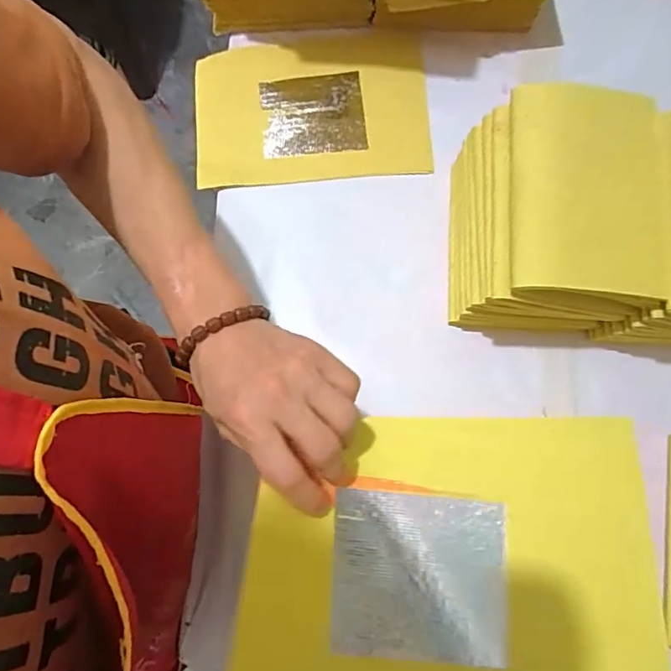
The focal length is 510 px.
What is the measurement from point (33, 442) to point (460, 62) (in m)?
0.537

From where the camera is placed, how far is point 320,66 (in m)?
0.533

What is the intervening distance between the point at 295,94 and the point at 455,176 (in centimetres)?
19.1

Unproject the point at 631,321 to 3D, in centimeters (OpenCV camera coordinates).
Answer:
(22.8, -1.0, 40.5)

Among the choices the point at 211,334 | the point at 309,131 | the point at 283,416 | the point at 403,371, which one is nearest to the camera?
the point at 283,416

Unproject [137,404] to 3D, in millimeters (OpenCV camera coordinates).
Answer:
(-94, 33, 238)

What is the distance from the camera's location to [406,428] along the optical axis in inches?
12.93

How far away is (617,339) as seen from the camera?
1.481 ft

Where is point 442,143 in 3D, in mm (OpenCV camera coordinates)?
(117, -211, 572)

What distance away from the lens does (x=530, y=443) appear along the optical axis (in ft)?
1.058

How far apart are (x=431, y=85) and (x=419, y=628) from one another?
1.638 ft

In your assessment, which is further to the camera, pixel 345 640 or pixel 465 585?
pixel 465 585

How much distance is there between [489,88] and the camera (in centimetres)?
53.2

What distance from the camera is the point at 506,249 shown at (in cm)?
38.7

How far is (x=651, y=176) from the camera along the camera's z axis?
1.321ft

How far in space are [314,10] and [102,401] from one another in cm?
47.8

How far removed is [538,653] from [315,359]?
0.209 meters

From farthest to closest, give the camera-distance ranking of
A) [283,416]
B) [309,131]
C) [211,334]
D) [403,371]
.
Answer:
[403,371] → [309,131] → [211,334] → [283,416]

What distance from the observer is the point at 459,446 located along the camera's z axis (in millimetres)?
324

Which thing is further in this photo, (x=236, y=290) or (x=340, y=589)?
(x=236, y=290)

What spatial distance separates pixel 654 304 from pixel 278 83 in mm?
404

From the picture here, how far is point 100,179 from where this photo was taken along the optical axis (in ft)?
0.951

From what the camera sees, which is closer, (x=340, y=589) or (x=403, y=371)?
(x=340, y=589)
